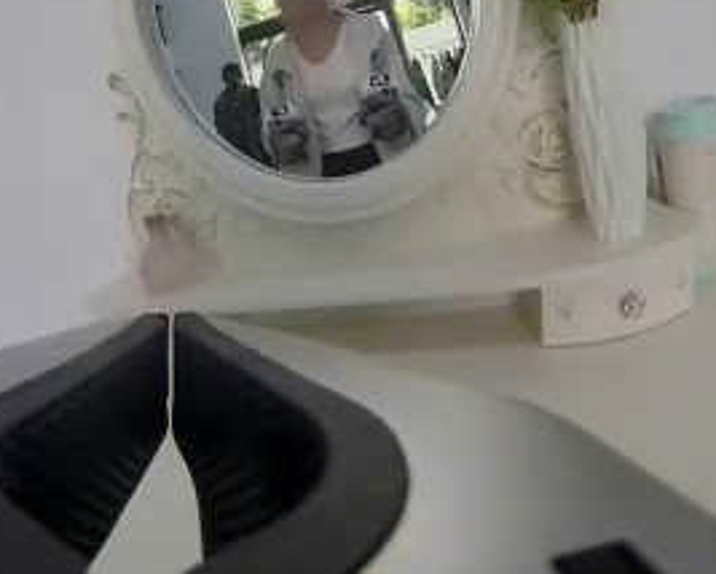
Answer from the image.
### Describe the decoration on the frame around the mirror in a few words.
raised scrolls and floral carvings

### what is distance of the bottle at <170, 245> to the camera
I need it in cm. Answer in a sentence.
The bottle at <170, 245> appears at a camera distance of 55.8 centimeters.

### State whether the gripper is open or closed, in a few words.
closed, with the tips nearly touching

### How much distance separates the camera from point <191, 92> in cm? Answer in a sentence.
The camera sees point <191, 92> at a depth of 48.3 centimeters.

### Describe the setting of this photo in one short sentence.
It is an indoor scene at a cream-coloured dressing table with a mirror.

